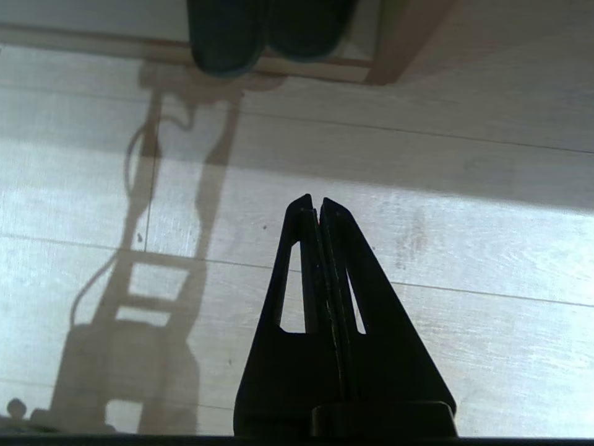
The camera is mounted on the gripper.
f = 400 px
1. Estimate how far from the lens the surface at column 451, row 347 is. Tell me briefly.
The depth is 520 mm.
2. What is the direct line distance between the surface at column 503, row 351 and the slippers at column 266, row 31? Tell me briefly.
Looks like 482 mm.
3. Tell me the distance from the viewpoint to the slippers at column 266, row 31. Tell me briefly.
Approximately 412 mm.
